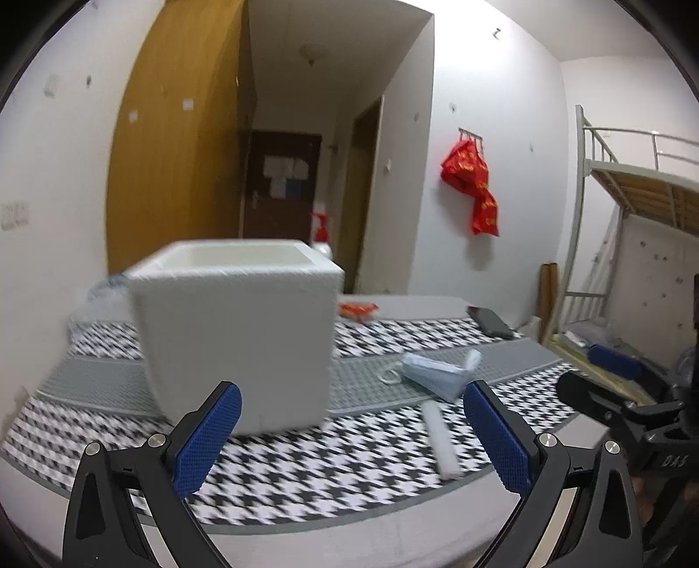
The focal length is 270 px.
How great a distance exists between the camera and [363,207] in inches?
105.35

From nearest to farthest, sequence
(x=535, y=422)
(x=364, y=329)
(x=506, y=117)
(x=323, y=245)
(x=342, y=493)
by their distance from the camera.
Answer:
1. (x=342, y=493)
2. (x=535, y=422)
3. (x=323, y=245)
4. (x=364, y=329)
5. (x=506, y=117)

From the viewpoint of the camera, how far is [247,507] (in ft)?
0.51

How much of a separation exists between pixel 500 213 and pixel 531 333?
105.1 cm

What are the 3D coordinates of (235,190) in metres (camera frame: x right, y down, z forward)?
(-1.340, -1.311, 2.701)

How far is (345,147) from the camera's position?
9.167ft

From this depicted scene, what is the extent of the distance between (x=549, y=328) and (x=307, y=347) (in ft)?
5.13

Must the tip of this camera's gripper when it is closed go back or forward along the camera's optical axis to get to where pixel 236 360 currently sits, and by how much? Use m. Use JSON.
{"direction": "forward", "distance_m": 0.068}

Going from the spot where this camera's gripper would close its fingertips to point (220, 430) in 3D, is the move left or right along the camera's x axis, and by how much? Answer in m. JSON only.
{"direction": "left", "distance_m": 0.050}

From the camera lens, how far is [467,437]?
253mm

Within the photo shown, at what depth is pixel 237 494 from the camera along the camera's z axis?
0.539 ft

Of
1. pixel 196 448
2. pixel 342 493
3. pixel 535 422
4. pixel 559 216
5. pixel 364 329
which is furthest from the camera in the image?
pixel 559 216

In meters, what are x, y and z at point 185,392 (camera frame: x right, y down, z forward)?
(-0.141, 0.075, 0.189)

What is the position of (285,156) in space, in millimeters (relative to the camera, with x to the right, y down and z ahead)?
(-956, -2120, 3377)

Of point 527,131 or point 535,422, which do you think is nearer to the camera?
point 535,422

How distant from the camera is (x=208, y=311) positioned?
0.18 metres

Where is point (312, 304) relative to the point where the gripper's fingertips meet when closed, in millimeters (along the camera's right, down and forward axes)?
(-30, -35, 75)

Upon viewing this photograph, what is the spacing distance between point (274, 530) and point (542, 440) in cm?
18.9

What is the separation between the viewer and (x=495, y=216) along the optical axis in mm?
1478

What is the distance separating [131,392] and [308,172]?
3.91 metres

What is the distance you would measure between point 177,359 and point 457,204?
1662mm

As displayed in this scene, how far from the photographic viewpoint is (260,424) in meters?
0.23

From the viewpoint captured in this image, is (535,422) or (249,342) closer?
(249,342)

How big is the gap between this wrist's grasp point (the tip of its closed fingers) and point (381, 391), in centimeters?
21.5

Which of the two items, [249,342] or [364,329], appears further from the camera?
[364,329]

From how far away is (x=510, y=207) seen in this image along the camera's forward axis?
1605 mm

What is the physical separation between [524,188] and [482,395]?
84.55 inches
